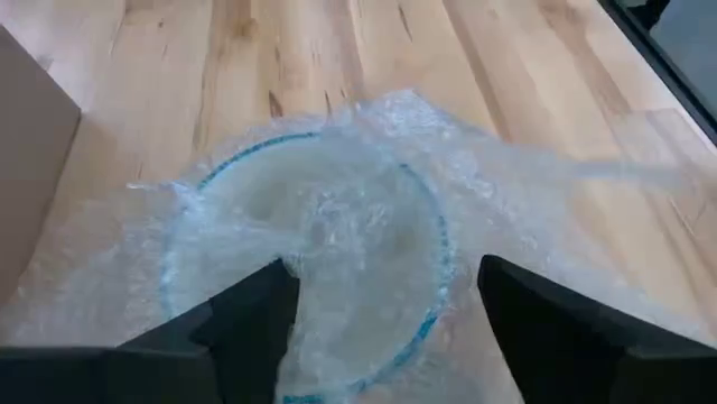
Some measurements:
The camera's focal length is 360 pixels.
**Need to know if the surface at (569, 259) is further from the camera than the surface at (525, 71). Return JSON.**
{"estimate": false}

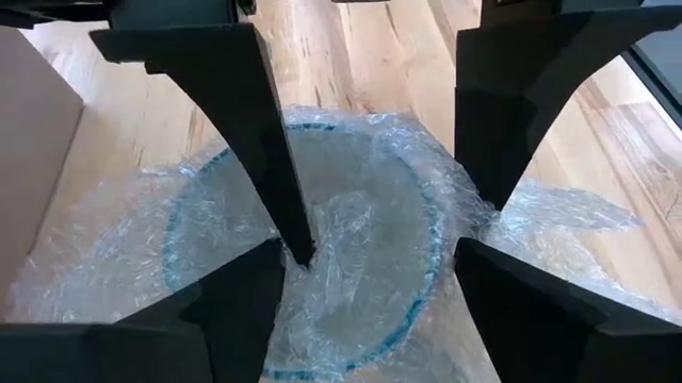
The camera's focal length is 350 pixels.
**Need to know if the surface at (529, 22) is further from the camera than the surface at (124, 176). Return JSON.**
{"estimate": false}

